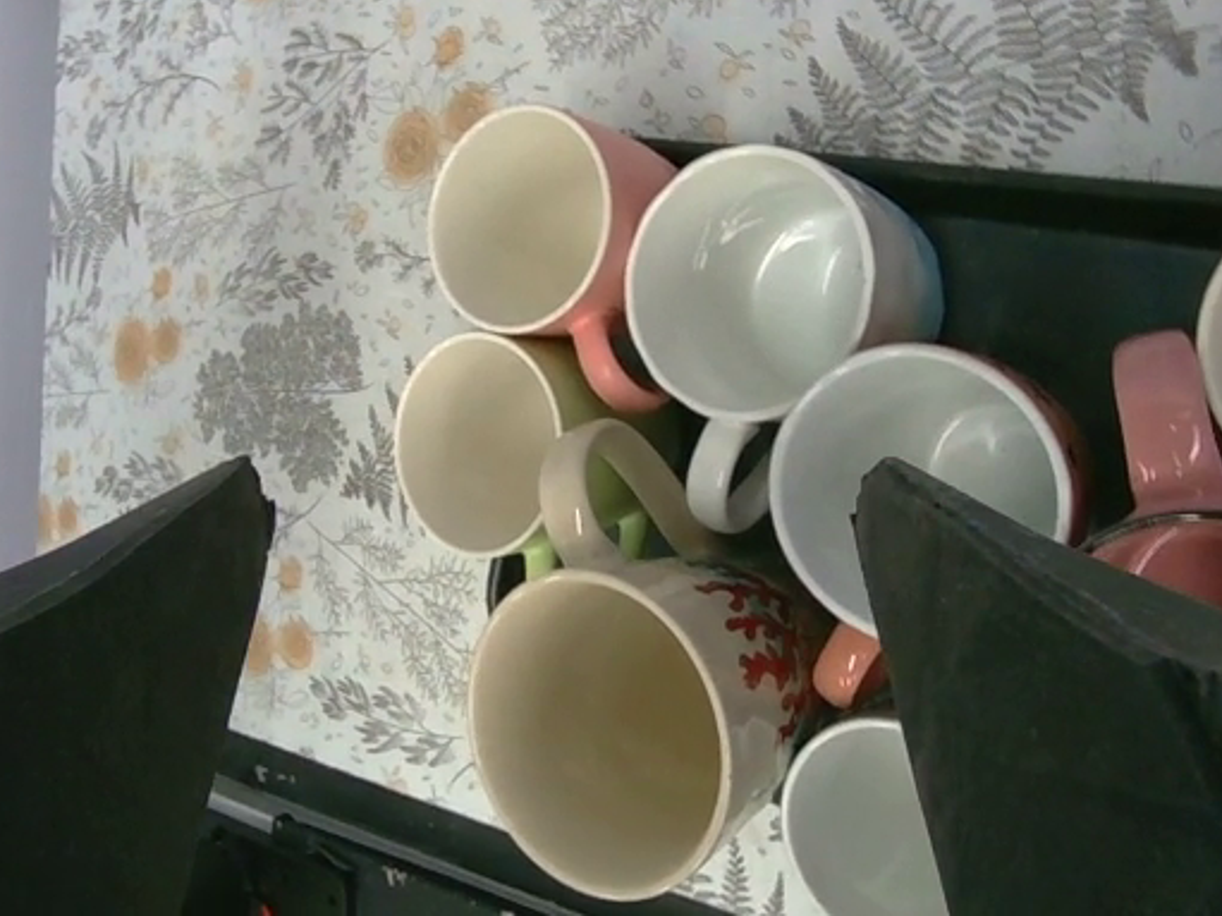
### If a cloth is pulled across the picture starting from the right edge, which gets covered first: the white mug @ (642, 694) or the handle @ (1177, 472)?
(A) the handle (B) the white mug
A

### If a function returns true when its first argument is nearer the camera, does `check(the handle, the pink-handled mug @ (551, 180))` return true?
(A) yes (B) no
A

### Seen from the reverse side of a transparent slide of this photo, which side of the handle is the white mug @ (642, 694) on: left or right?
(A) left (B) right
B

### Suppose a depth-based mist overlay is applied to the picture. Which of the handle or the white mug @ (642, 694) would be hidden more by the mist?
(A) the white mug (B) the handle
A

